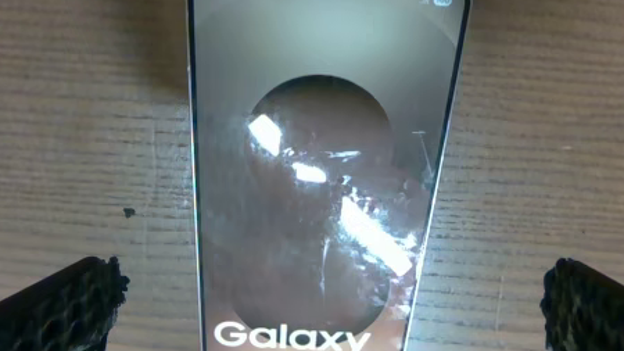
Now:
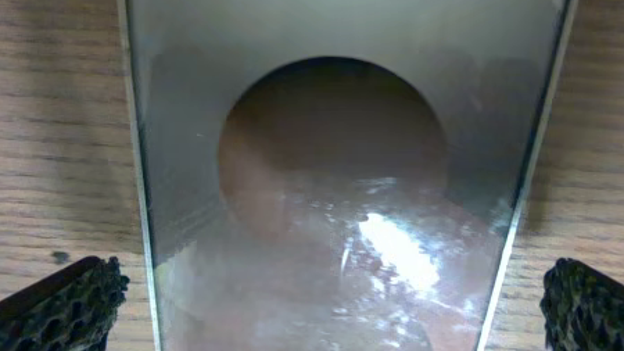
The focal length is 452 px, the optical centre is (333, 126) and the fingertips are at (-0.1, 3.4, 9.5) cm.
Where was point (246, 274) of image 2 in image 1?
[261, 217]
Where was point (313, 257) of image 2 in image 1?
[307, 206]
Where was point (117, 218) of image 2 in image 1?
[171, 183]
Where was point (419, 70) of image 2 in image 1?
[373, 84]
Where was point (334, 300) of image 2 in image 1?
[321, 236]
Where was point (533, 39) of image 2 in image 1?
[441, 64]
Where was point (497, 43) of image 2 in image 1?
[419, 67]
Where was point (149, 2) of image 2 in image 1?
[205, 41]
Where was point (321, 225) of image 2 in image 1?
[312, 183]
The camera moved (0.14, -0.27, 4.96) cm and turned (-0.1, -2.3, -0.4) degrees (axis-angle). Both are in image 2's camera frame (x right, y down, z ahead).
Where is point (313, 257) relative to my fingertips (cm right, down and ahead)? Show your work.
Same point in image 1: (307, 206)
Lens distortion: small
Corrected for the turn = (307, 206) rotated by (0.1, 2.3, 0.4) degrees = (325, 205)
Disparity in y = 205 - 257 = -52 px
Pixels from centre = 205 - 126 = 79 px
Depth = (focal length * move down - pixels from centre * move ahead) / disparity = (452 * (-0.27) - 79 * 4.96) / (-52) = (-122.04 - 391.84) / (-52) = -513.88 / (-52) = 9.9 cm
Right of the camera = (x - centre x) * depth / focal length = (313 - 333) * 9.9 / 452 = -0.4 cm
Down from the camera = (y - centre y) * depth / focal length = (257 - 126) * 9.9 / 452 = 2.9 cm
Offset = (right, down, depth) - fingertips = (-0.4, 2.9, 9.9) - (-0.1, 3.4, 9.5) = (-0.3, -0.5, 0.4) cm
Between the fingers? maybe
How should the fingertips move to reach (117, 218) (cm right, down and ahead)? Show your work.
Same point in image 1: (171, 183)
Lens distortion: small
Corrected for the turn = (171, 183) rotated by (0.1, 2.3, 0.4) degrees = (191, 180)
Disparity in x = 191 - 117 = 74 px
Pixels from centre = 191 - 333 = -142 px
Depth = (focal length * move right - pixels from centre * move ahead) / disparity = (452 * 0.14 - (-142) * 4.96) / 74 = (63.28 - (-704.32)) / 74 = 767.6 / 74 = 10.4 cm
Right of the camera = (x - centre x) * depth / focal length = (117 - 333) * 10.4 / 452 = -5.0 cm
Down from the camera = (y - centre y) * depth / focal length = (218 - 126) * 10.4 / 452 = 2.1 cm
Offset = (right, down, depth) - fingertips = (-5.0, 2.1, 10.4) - (-0.1, 3.4, 9.5) = (-4.9, -1.3, 0.9) cm
Between the fingers? maybe
